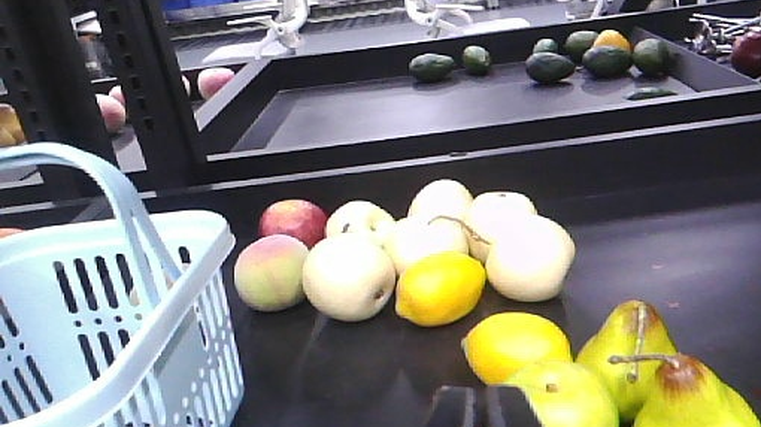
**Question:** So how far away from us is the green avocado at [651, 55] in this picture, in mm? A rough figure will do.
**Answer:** 1391 mm.

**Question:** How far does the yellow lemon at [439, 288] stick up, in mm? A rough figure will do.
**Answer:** 55 mm.

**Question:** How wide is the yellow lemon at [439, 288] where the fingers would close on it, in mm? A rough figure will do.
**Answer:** 80 mm.

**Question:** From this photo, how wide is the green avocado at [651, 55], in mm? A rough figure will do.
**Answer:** 75 mm.

